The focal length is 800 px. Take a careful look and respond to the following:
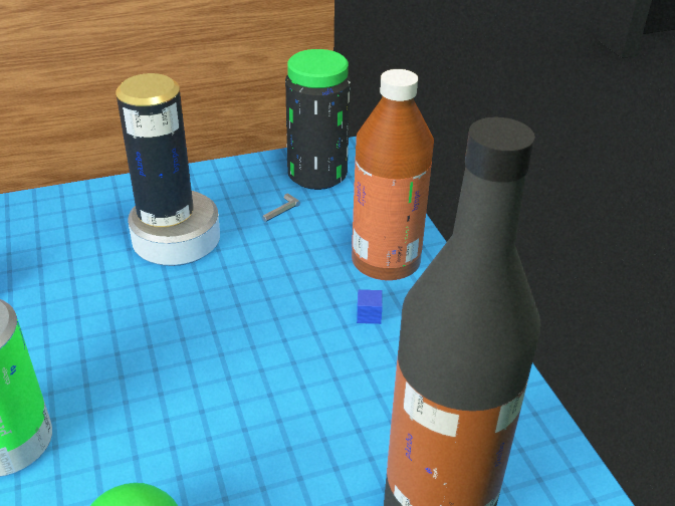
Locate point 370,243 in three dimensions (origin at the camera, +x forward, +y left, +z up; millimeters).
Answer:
(725, -30, 9)

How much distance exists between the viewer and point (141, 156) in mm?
692

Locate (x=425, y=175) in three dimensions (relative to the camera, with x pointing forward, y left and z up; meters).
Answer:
(0.687, -0.075, 0.067)

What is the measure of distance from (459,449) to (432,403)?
0.124ft

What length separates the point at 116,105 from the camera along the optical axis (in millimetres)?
1006

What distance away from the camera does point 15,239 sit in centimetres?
78.3

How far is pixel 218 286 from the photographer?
0.735 meters

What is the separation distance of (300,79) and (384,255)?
194 mm

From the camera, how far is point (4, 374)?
0.521 meters

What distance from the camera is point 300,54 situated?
80.4 centimetres

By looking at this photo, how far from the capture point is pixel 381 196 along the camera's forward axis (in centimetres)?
68.8

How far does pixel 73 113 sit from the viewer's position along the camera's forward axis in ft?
3.263

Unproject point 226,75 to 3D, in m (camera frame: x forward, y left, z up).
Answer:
(1.030, 0.143, 0.228)

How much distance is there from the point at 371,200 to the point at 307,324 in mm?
122

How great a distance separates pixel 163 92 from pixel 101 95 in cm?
36.1

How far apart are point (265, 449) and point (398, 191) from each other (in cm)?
24.1

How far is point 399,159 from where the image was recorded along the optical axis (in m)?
0.662
